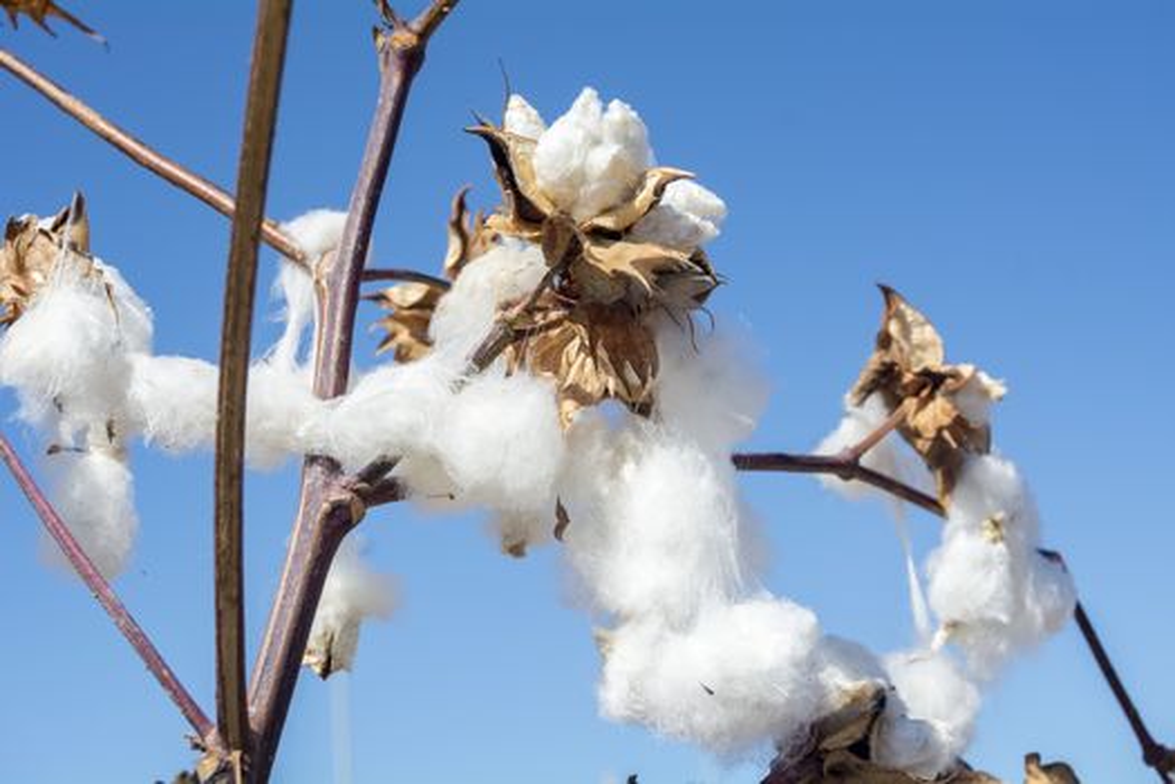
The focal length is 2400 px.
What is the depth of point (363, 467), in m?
0.428
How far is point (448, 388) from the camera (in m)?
0.438
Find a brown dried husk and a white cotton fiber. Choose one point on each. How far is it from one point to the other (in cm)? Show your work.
Brown dried husk: at (925, 390), depth ≈ 57.4 cm
White cotton fiber: at (994, 570), depth ≈ 56.0 cm
Offset in the image plane ≈ 4.4 cm
Depth offset = 57.4 - 56.0 = 1.4 cm
Distance = √(offset in the image plane² + depth offset²) = √(4.4² + 1.4²) = 4.6 cm
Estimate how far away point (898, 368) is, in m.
0.580
